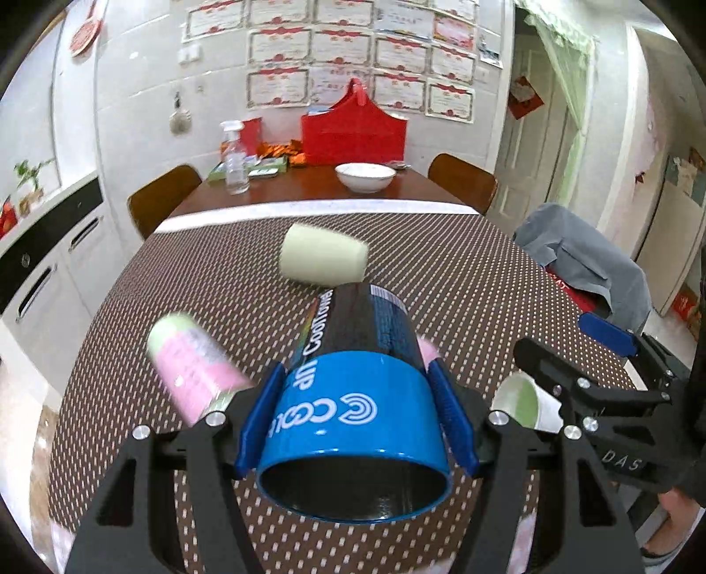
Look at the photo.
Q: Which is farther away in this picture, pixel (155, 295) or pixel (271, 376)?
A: pixel (155, 295)
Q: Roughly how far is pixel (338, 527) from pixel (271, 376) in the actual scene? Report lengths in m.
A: 0.159 meters
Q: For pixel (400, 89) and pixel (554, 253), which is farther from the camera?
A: pixel (400, 89)
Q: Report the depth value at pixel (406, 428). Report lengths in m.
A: 0.072 meters
